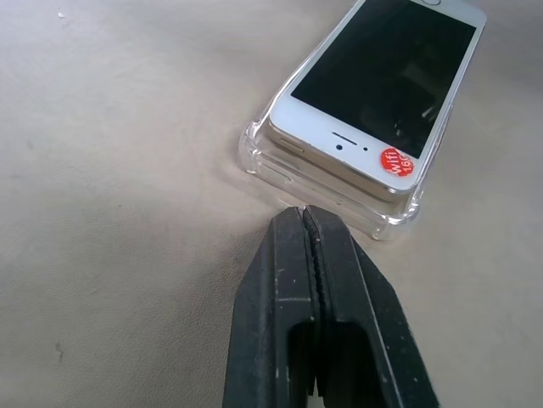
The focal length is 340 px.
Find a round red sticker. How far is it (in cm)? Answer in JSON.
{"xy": [397, 161], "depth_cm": 10.9}
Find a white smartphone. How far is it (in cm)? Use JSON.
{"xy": [382, 77], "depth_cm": 12.8}
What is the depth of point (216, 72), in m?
0.132
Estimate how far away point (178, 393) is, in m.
0.079
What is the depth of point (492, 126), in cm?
13.5
